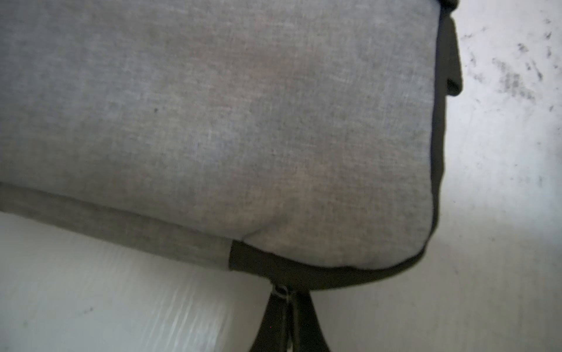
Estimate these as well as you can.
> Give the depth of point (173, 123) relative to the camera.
0.079 m
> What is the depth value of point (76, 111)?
0.083 m
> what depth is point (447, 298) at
0.105 m
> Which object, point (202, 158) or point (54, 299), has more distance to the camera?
point (54, 299)
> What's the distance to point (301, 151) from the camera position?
0.078 m
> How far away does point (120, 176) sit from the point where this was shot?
0.076 m
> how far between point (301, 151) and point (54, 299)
0.152 m
